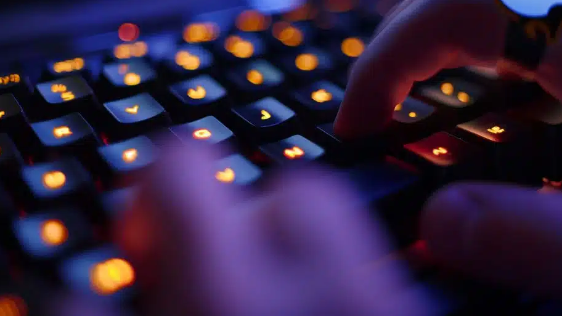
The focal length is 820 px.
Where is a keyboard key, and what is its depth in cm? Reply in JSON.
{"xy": [446, 158], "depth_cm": 17.5}
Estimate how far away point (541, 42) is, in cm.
17.8
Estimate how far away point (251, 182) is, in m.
0.165
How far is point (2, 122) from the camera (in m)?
0.178
